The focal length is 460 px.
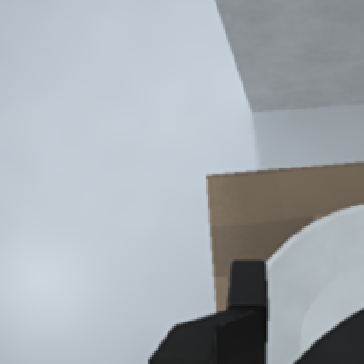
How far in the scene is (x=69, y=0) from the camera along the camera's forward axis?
1034mm

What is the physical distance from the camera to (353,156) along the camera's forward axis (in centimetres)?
84.9

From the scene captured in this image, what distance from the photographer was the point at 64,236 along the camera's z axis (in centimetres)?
97.0

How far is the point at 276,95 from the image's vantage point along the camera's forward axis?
0.79 m

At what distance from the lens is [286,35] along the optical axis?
1.760ft
